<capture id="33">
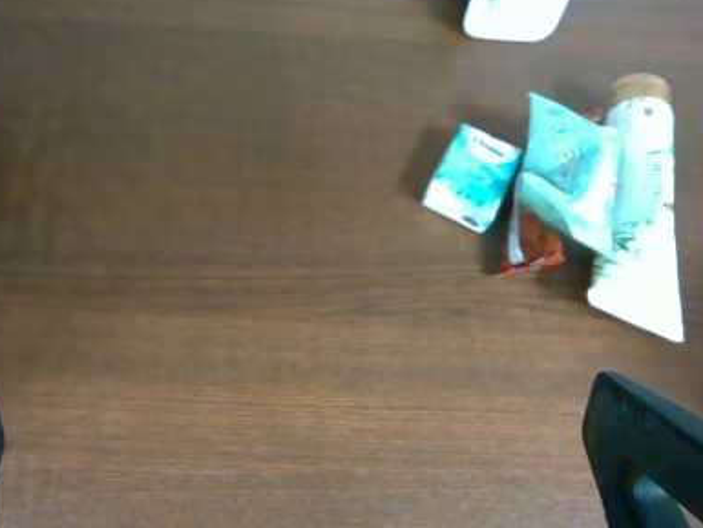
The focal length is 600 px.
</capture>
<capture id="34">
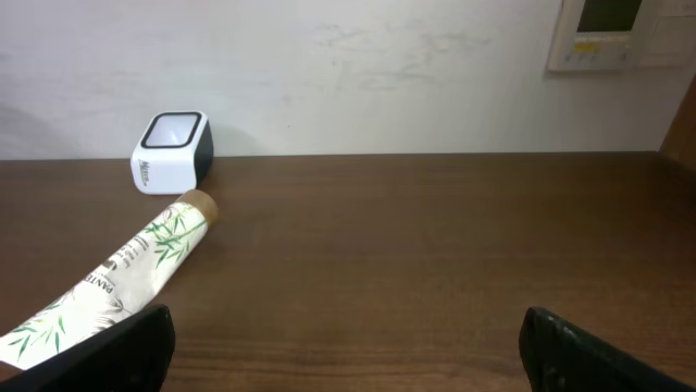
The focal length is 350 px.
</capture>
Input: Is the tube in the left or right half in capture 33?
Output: Right.
